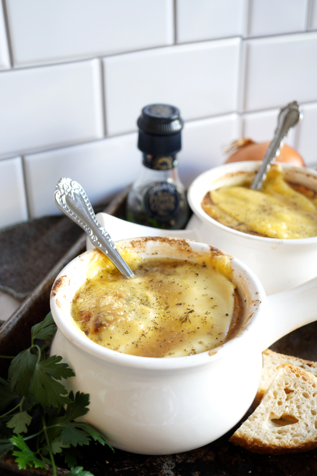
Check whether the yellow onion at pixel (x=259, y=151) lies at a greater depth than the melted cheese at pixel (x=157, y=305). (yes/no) Yes
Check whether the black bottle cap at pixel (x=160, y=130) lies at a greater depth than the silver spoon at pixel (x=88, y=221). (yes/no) Yes
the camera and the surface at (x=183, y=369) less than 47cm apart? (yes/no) Yes
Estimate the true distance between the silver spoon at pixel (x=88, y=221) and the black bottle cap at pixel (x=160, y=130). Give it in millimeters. The distance is about 116mm.
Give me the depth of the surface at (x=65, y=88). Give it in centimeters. Roughly 53.4cm from the viewpoint.
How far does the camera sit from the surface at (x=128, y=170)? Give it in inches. Estimated at 23.6in.
